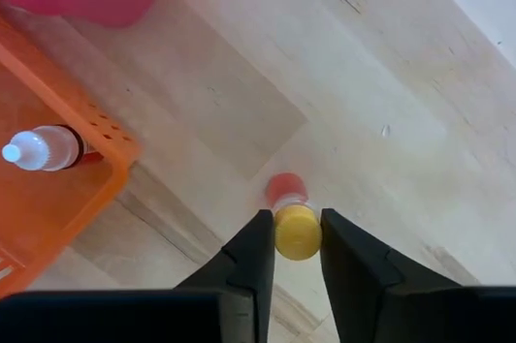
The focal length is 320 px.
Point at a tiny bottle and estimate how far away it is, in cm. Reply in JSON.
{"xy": [48, 148], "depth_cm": 11.3}
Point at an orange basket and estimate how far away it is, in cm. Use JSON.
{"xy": [29, 208], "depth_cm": 15.8}
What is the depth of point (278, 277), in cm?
16.9
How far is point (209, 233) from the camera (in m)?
0.164
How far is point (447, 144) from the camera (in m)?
0.159
